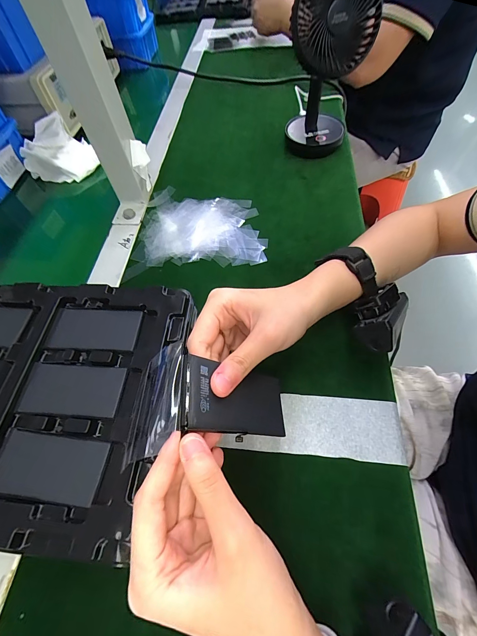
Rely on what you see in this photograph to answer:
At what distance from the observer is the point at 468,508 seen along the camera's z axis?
343 millimetres

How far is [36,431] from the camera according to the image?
0.236 metres

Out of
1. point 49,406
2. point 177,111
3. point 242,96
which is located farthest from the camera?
point 242,96

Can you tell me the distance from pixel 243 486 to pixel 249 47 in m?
1.201

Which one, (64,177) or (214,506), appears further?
(64,177)

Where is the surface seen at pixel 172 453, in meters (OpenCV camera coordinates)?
(-0.036, 0.073, 0.155)

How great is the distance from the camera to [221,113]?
560mm

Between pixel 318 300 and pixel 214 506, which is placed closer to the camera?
pixel 214 506

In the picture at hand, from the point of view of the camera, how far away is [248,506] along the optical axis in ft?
0.740

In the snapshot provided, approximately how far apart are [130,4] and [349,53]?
50.8 centimetres

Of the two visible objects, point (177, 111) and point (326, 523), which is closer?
point (326, 523)

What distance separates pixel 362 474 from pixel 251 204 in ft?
1.124

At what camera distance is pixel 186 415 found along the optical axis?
0.164 meters

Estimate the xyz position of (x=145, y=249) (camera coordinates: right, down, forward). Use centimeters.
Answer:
(-12.2, -9.0, 37.5)

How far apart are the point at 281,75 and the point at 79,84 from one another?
1.851 feet

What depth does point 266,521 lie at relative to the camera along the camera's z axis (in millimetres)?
221

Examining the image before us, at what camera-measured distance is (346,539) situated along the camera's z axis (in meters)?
0.214

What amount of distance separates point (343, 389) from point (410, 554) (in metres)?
0.125

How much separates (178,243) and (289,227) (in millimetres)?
147

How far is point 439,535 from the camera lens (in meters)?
0.363

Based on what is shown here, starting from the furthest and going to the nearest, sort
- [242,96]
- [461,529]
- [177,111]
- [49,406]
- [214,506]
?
1. [242,96]
2. [177,111]
3. [461,529]
4. [49,406]
5. [214,506]

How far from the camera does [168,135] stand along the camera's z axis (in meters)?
0.505

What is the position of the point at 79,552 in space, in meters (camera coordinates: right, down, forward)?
(-0.108, 0.158, 0.193)
